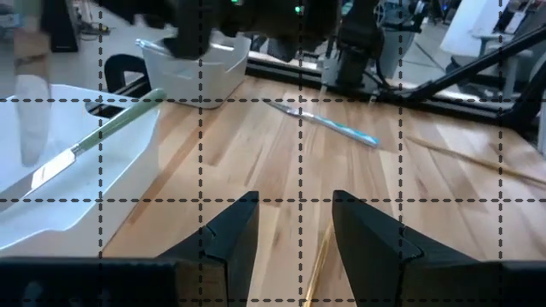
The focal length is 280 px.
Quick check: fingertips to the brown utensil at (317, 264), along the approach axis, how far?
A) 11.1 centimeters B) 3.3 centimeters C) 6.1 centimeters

A

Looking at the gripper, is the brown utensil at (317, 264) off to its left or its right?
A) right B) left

A

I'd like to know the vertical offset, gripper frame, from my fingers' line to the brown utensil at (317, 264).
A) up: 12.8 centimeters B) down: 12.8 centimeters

B

